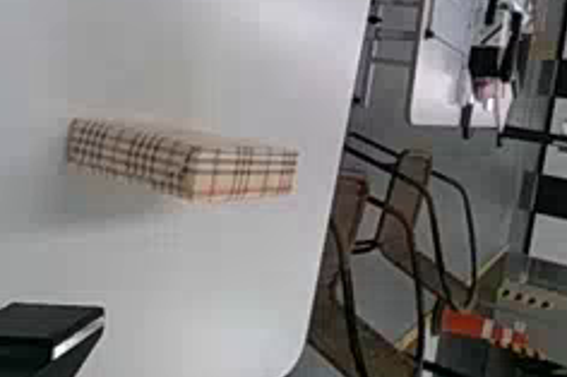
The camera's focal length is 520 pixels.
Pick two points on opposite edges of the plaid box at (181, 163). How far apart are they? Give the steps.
Real span ≈ 14.5 cm
Opposite edges: (67, 144), (297, 184)
Span in the image = √((297 − 67)² + (184 − 144)²) = 233 px
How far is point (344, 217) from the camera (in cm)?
163.8
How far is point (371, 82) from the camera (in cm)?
275.0
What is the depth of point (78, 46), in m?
0.31
